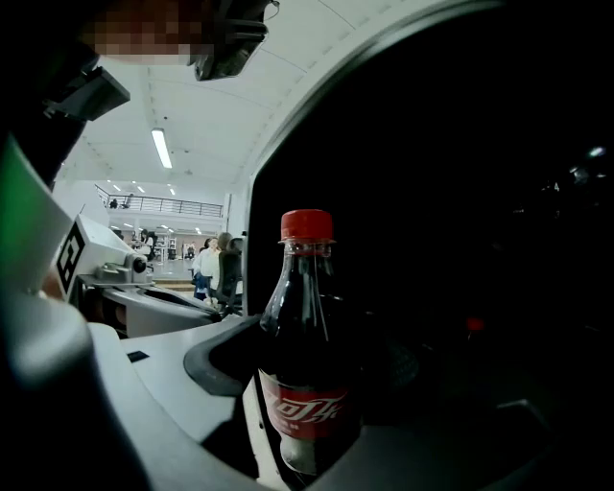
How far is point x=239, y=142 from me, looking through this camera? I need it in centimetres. around 217.3 cm
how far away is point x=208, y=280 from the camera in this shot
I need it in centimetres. around 164.6 cm
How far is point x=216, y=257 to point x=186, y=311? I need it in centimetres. around 162.3 cm
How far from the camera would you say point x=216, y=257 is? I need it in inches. around 56.3 in
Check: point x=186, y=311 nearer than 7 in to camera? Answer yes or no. yes
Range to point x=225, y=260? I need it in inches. around 56.1 in
